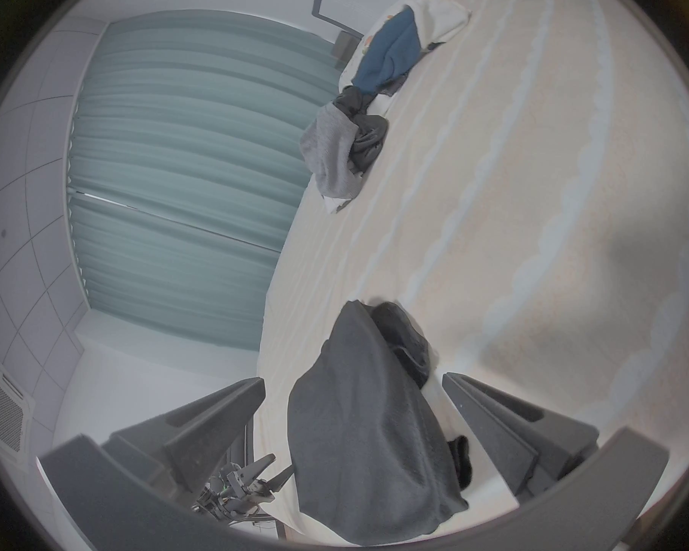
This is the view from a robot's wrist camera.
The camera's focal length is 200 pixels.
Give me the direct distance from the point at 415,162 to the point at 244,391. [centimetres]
approx 26cm

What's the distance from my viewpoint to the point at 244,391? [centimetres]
7cm or so.

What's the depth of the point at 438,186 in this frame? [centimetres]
It's 17cm away.

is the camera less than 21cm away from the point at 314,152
no

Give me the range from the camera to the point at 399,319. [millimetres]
The camera is 153mm from the point at 399,319.

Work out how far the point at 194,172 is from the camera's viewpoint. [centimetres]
About 116cm.

